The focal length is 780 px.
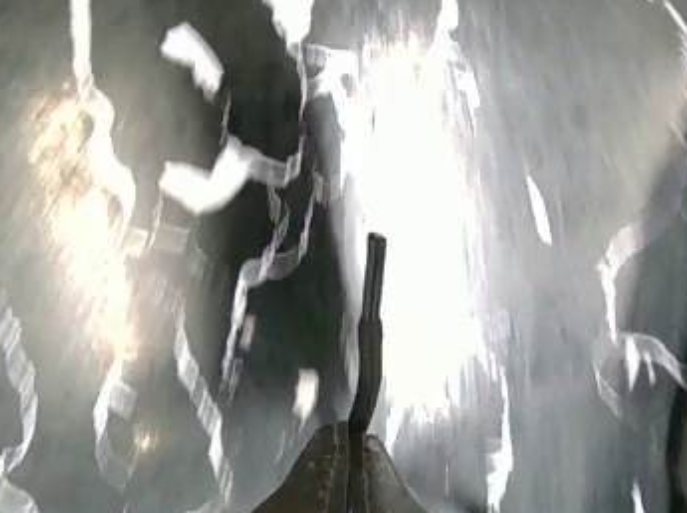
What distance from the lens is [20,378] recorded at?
0.491 ft

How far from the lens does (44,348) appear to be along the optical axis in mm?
148

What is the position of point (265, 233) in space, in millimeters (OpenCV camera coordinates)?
(-14, -4, 146)

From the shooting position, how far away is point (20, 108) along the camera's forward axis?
0.134 meters

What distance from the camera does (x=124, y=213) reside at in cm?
14.2

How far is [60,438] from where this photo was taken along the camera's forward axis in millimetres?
155

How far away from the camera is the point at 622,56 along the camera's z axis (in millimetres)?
142

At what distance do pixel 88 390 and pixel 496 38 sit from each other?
0.101 meters

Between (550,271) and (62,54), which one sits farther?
(550,271)

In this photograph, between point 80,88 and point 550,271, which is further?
point 550,271

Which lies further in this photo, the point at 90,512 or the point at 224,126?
the point at 90,512

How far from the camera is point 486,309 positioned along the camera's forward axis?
0.511ft

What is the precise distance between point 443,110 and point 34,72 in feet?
0.227

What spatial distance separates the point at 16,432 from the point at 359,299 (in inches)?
2.89

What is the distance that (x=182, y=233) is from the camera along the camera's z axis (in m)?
0.144

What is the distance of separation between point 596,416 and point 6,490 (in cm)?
12.7

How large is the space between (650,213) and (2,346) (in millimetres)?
128

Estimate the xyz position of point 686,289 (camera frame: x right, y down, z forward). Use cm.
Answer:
(7.1, 0.7, 15.9)

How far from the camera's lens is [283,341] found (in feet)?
0.503

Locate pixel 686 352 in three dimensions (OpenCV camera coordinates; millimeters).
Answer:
(74, 21, 164)
